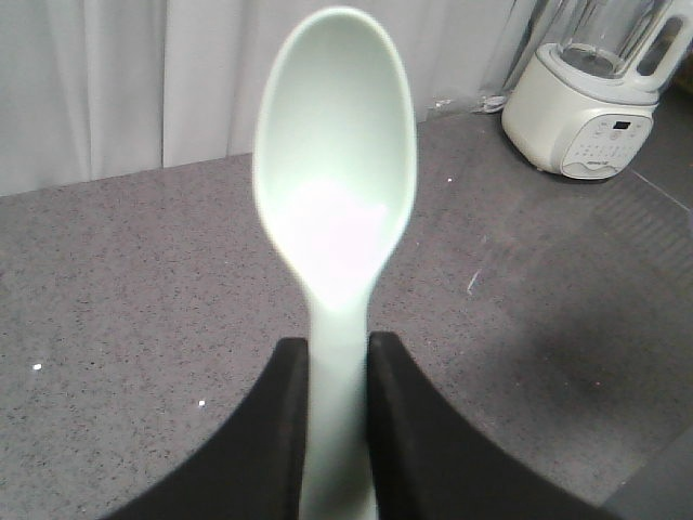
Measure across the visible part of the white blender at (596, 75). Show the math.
Actual size ≈ 21.2 cm
Edge pixels: (538, 48), (656, 103)
Size in the image = sqrt((656 - 538)^2 + (103 - 48)^2) = 130 px
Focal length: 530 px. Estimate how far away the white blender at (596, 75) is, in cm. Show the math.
Distance = focal length * actual size / size in the image = 530 * 21.2 / 130 = 86.4 cm
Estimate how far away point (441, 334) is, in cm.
64.9
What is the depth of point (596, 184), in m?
0.986
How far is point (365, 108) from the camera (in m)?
0.147
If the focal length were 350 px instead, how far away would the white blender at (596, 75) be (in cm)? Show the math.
Distance = focal length * actual size / size in the image = 350 * 21.2 / 130 = 57.1 cm
